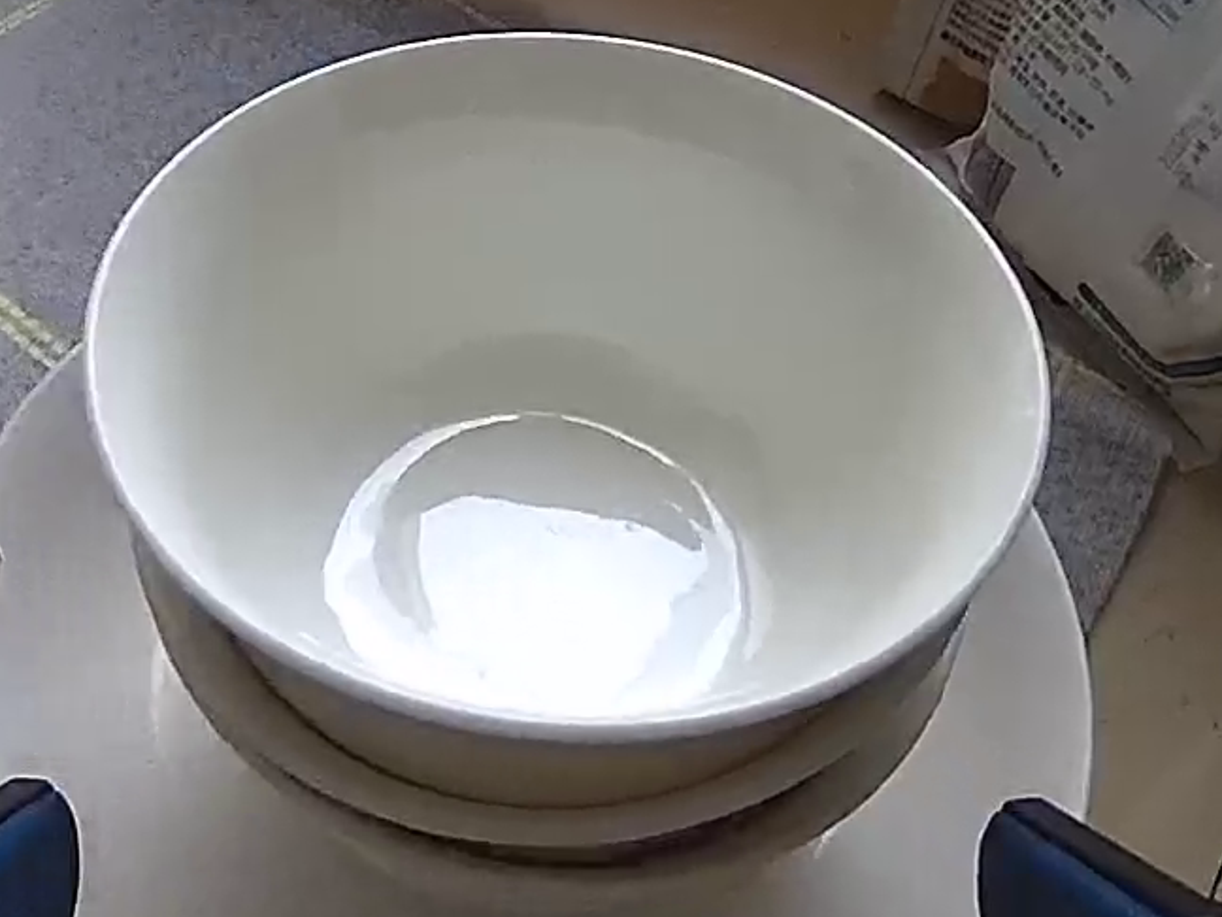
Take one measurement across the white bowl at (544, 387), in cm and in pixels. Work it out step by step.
True size: about 9.8 cm
Edge pixels: (88, 395), (1048, 414)
Size in the image = sqrt((1048 - 88)^2 + (414 - 395)^2) = 960 px
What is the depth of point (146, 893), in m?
0.193
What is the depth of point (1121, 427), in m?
0.305
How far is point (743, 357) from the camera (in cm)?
18.7
